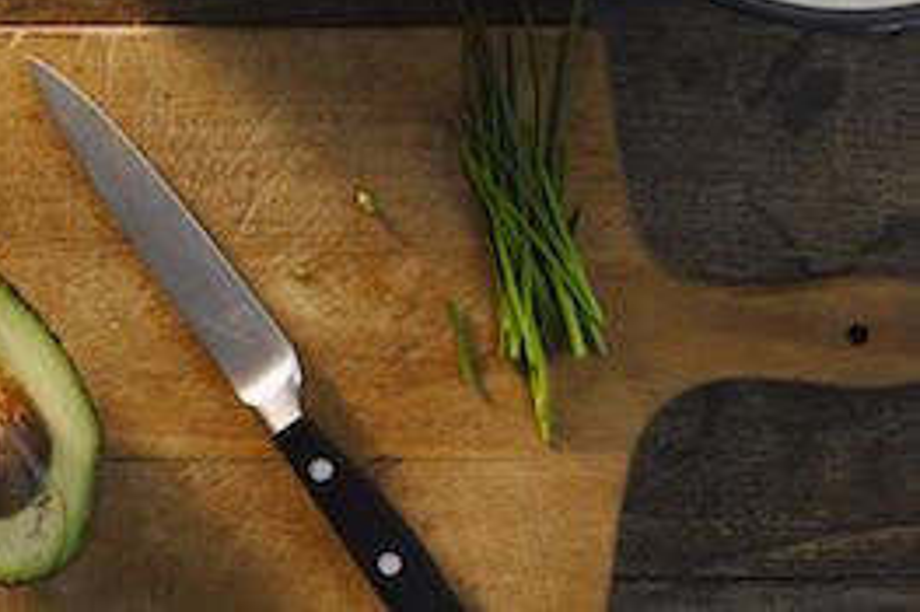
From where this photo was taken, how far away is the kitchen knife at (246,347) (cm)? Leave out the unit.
123.2
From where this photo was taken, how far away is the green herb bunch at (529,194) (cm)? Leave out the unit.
123.1
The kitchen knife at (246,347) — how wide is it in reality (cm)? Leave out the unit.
2.3
